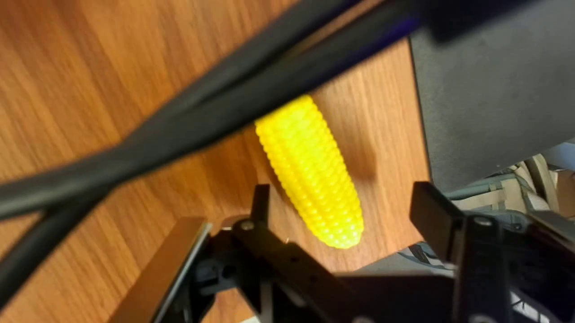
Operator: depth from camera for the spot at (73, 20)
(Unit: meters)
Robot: 0.139 m
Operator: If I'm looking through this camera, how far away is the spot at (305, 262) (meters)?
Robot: 0.092 m
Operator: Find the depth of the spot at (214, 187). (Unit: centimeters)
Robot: 16.9 cm
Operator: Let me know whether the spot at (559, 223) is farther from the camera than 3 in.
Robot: yep
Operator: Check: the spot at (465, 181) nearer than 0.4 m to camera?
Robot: yep
